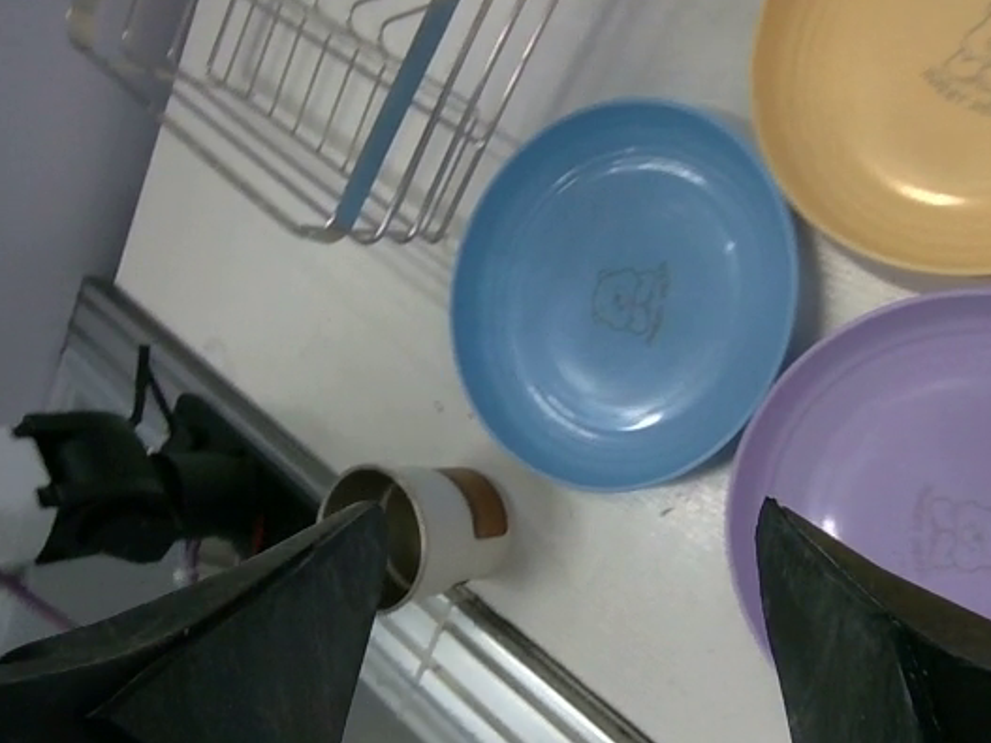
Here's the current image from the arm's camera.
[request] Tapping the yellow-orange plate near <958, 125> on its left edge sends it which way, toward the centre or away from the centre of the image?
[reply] away from the centre
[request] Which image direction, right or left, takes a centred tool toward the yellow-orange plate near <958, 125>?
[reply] right
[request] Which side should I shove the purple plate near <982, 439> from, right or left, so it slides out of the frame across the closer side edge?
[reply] left
